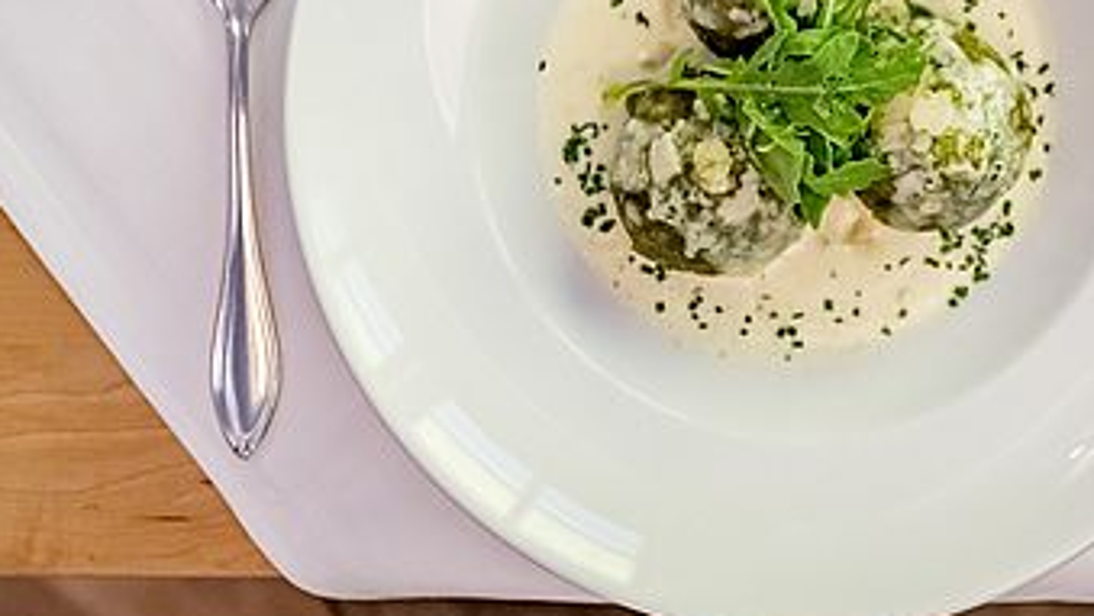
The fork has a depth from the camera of 0.825 m.
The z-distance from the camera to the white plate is 0.811 m.
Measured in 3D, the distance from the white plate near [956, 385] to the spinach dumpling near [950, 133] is 0.078 m.
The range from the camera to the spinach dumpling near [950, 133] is 0.794 m.
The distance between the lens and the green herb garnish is 0.796 m.
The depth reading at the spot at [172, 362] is 0.829 m.
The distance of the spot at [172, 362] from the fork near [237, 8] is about 0.110 m.
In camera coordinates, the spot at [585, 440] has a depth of 0.803 m.
